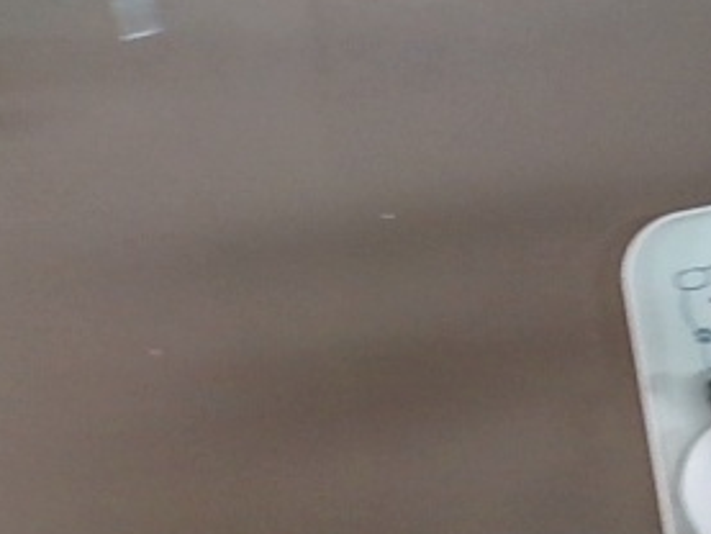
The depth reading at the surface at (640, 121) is 0.533 meters.
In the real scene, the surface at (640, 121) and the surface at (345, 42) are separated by 0.163 meters, point to point.
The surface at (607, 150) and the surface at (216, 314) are 0.233 meters apart.
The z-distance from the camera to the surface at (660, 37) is 0.524 meters.
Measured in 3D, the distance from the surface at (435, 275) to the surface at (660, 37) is 0.174 meters.
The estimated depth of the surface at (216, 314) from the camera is 0.561 meters.
